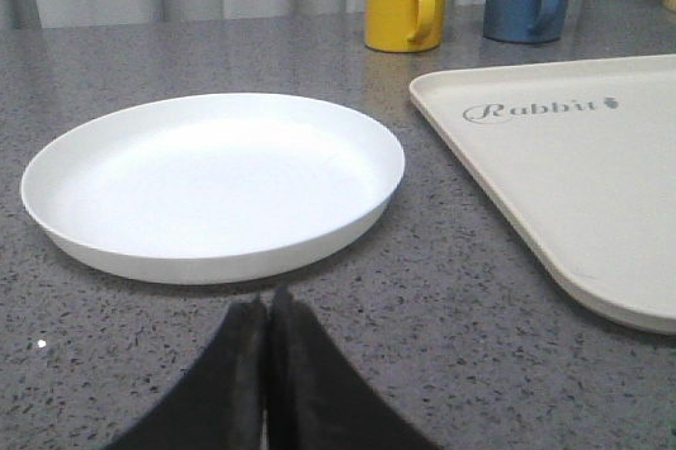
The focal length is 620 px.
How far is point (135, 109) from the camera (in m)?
0.382
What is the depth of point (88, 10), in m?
0.680
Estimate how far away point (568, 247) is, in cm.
25.9
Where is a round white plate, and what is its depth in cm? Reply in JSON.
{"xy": [214, 178], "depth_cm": 33.8}
